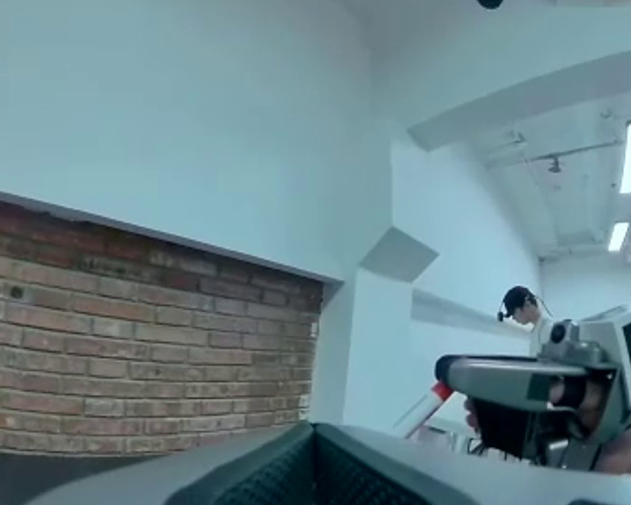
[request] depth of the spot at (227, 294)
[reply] 92.1 cm
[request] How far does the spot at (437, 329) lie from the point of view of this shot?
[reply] 181.4 cm
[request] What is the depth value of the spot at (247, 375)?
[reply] 91.7 cm
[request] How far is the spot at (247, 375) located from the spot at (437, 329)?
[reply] 141.5 cm
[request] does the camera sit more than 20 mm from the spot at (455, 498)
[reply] yes
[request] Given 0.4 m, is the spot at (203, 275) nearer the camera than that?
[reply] no
